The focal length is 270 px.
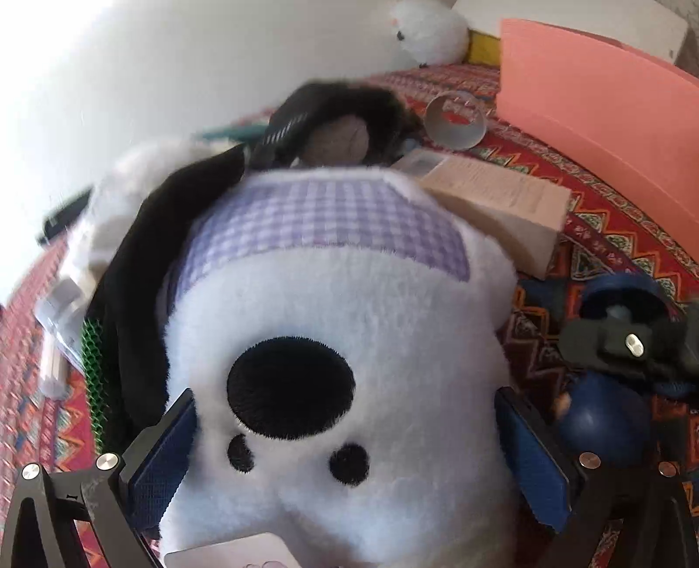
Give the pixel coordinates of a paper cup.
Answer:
(455,120)

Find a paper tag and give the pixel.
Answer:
(232, 557)

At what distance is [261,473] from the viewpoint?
69 mm

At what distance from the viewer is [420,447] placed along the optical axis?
0.067 meters

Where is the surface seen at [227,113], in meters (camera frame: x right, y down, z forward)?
(-0.276, -0.412, 0.475)

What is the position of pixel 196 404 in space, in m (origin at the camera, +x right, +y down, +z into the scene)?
(-0.055, 0.041, 0.082)

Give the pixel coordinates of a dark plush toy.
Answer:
[345,118]

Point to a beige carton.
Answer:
[498, 201]

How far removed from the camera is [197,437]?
7.6 cm

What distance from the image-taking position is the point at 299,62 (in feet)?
1.533

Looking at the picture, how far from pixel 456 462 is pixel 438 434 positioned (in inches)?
0.46

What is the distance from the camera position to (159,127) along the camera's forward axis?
40.6 centimetres

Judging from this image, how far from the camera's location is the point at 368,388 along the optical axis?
7.6 cm

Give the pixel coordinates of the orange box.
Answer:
(603, 114)

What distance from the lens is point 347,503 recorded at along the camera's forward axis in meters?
0.061

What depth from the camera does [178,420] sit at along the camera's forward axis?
72mm
